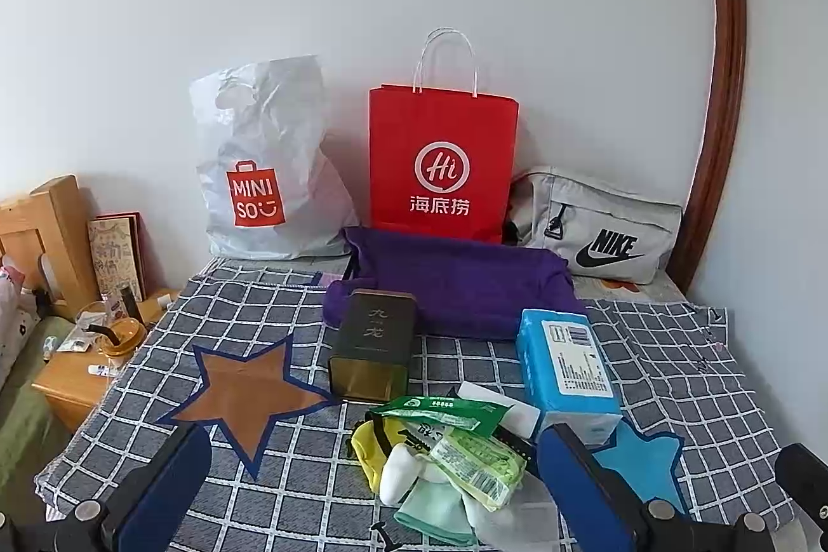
Suppose the dark tin at [371, 342] gets the label 'smaller item' and the white plastic bag at [260, 165] gets 'larger item'. Is that labeling mistaken?
no
For a close-range photo scan at the same distance, which of the white plastic bag at [260, 165] or the dark tin at [371, 342] would take fewer shots to cover completely?
the dark tin
